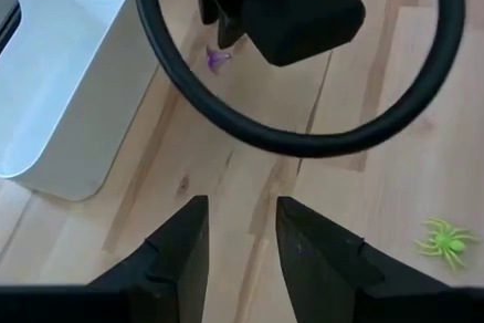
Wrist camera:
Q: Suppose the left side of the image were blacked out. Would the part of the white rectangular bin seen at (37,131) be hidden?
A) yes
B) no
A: A)
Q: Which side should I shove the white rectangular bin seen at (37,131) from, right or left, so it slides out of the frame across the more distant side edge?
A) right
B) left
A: B)
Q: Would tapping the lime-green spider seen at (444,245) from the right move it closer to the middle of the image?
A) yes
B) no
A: A)
